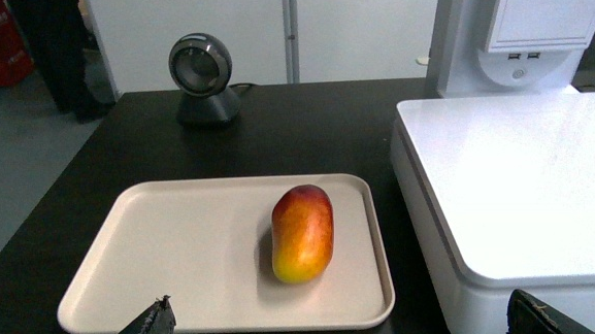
[request] Looking down from my wrist, is the beige flat tray off to my left? Write 1 for yes and 0 for no.
[reply] 1
[request] How far is the dark red mango from where the fingertips are (millimetres)?
[reply] 275
[request] Along the gripper's pointing direction, would the beige flat tray lie beyond a 200 millimetres advance? Write 1 for yes and 0 for no.
[reply] 1
